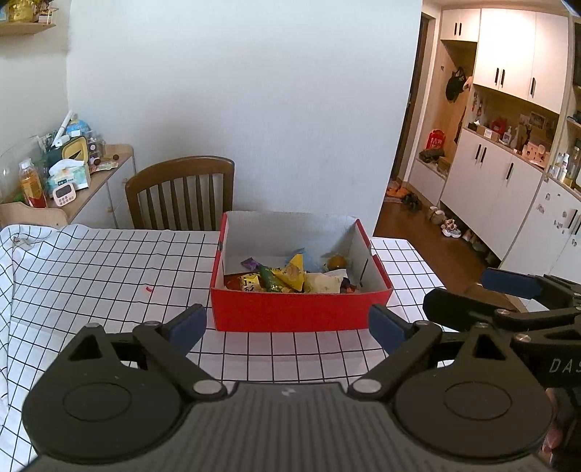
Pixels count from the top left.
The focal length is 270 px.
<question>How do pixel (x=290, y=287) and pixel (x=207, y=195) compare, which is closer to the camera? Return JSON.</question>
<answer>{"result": "pixel (x=290, y=287)"}</answer>
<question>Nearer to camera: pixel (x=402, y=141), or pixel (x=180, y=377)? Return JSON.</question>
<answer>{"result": "pixel (x=180, y=377)"}</answer>
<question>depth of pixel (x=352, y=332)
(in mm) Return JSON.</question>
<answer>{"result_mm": 452}</answer>
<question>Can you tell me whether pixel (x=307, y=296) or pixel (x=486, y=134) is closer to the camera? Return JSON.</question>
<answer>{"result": "pixel (x=307, y=296)"}</answer>
